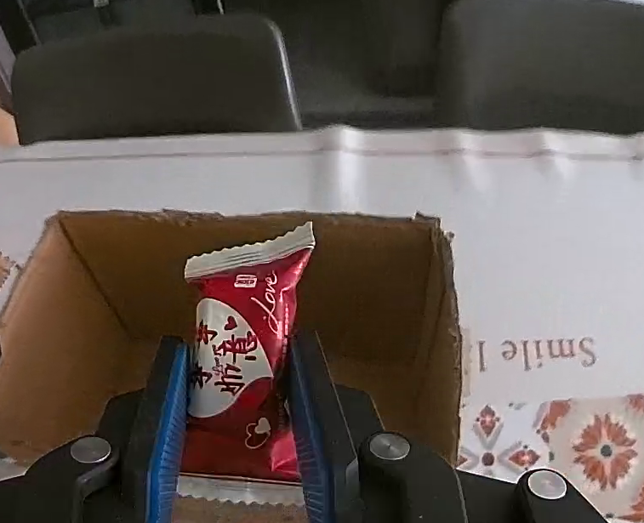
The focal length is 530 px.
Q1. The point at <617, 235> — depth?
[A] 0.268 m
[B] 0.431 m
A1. [B] 0.431 m

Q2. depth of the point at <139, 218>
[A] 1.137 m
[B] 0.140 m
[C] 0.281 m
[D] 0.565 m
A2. [C] 0.281 m

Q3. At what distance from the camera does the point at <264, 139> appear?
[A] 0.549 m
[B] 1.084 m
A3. [A] 0.549 m

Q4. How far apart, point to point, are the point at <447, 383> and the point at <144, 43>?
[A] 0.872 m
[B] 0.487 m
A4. [B] 0.487 m

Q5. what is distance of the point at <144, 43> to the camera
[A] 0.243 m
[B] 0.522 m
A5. [B] 0.522 m

